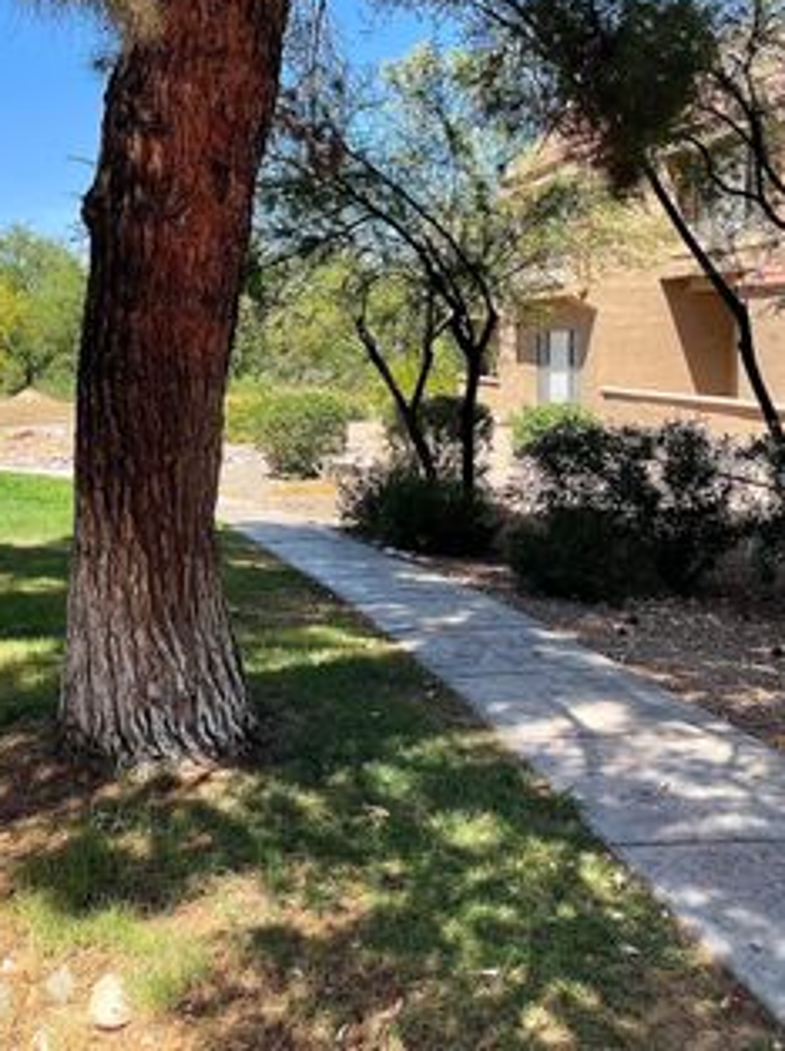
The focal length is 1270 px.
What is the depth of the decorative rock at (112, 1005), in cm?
323.6
